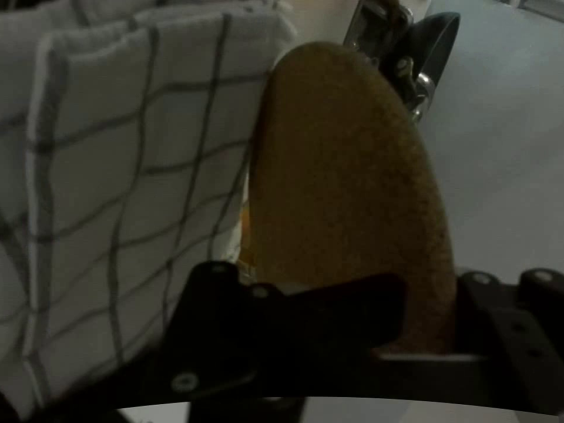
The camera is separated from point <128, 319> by 22.8 cm.
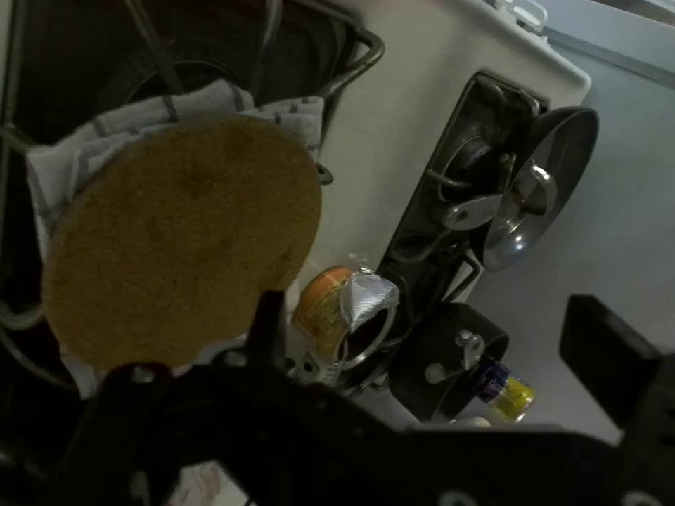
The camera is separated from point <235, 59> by 30.5 cm.
